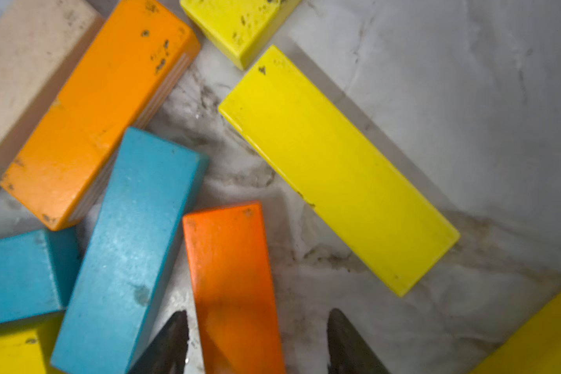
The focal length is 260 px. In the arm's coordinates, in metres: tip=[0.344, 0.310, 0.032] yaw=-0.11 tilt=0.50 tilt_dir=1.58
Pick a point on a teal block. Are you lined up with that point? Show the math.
Teal block: pixel (131, 252)
Going straight down, the gripper lands at: (259, 325)
Offset right in the image: about -0.046 m
Offset up in the image: about 0.024 m
Image right, in the arm's axes = (cos(yaw), sin(yaw)) = (cos(-0.11), sin(-0.11)) = (0.994, -0.110)
Image up, in the arm's axes = (-sin(yaw), cos(yaw)) = (0.110, 0.994)
Move = offset right * image right + offset up * image up = -0.046 * (0.994, -0.110) + 0.024 * (0.110, 0.994) = (-0.043, 0.029) m
Target = tip + move = (0.344, 0.310) + (-0.043, 0.029) = (0.301, 0.339) m
Distance to move = sqrt((-0.043)^2 + 0.029^2) = 0.052 m
Lined up (within 0.02 m)? 0.052 >= 0.02, so no
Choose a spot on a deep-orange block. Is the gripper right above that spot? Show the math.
Deep-orange block: pixel (234, 288)
Going straight down, the gripper lands at: (259, 325)
Offset right in the image: about -0.008 m
Offset up in the image: about 0.013 m
Image right, in the arm's axes = (cos(yaw), sin(yaw)) = (cos(-0.11), sin(-0.11)) = (0.994, -0.110)
Image up, in the arm's axes = (-sin(yaw), cos(yaw)) = (0.110, 0.994)
Move = offset right * image right + offset up * image up = -0.008 * (0.994, -0.110) + 0.013 * (0.110, 0.994) = (-0.007, 0.014) m
Target = tip + move = (0.344, 0.310) + (-0.007, 0.014) = (0.337, 0.324) m
Distance to move = sqrt((-0.007)^2 + 0.014^2) = 0.016 m
Lined up (within 0.02 m)? 0.016 < 0.02, so yes
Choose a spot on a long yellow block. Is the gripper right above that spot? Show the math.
Long yellow block: pixel (334, 170)
Going straight down, the gripper lands at: (259, 325)
Offset right in the image: about 0.025 m
Offset up in the image: about 0.052 m
Image right, in the arm's axes = (cos(yaw), sin(yaw)) = (cos(-0.11), sin(-0.11)) = (0.994, -0.110)
Image up, in the arm's axes = (-sin(yaw), cos(yaw)) = (0.110, 0.994)
Move = offset right * image right + offset up * image up = 0.025 * (0.994, -0.110) + 0.052 * (0.110, 0.994) = (0.031, 0.049) m
Target = tip + move = (0.344, 0.310) + (0.031, 0.049) = (0.375, 0.359) m
Distance to move = sqrt(0.031^2 + 0.049^2) = 0.058 m
Lined up (within 0.02 m)? 0.058 >= 0.02, so no
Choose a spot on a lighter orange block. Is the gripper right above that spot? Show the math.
Lighter orange block: pixel (99, 105)
Going straight down, the gripper lands at: (259, 325)
Offset right in the image: about -0.058 m
Offset up in the image: about 0.073 m
Image right, in the arm's axes = (cos(yaw), sin(yaw)) = (cos(-0.11), sin(-0.11)) = (0.994, -0.110)
Image up, in the arm's axes = (-sin(yaw), cos(yaw)) = (0.110, 0.994)
Move = offset right * image right + offset up * image up = -0.058 * (0.994, -0.110) + 0.073 * (0.110, 0.994) = (-0.050, 0.079) m
Target = tip + move = (0.344, 0.310) + (-0.050, 0.079) = (0.294, 0.389) m
Distance to move = sqrt((-0.050)^2 + 0.079^2) = 0.093 m
Lined up (within 0.02 m)? 0.093 >= 0.02, so no
